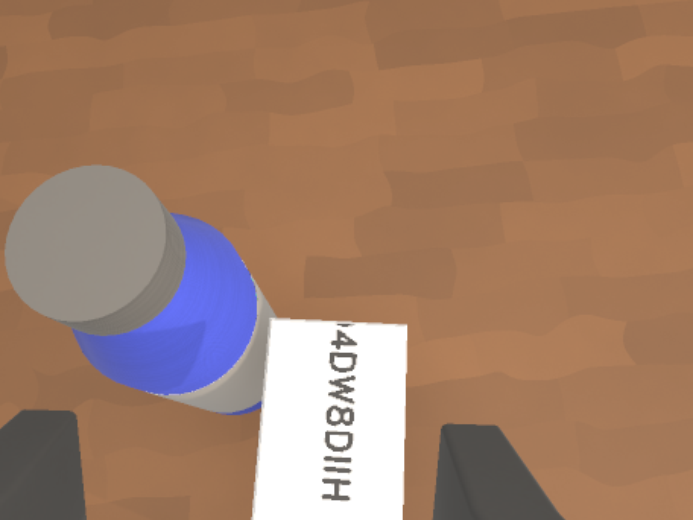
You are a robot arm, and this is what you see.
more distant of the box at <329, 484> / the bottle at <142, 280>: the box
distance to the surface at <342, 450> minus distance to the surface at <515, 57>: -12.7 cm
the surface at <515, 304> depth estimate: 24.1 cm
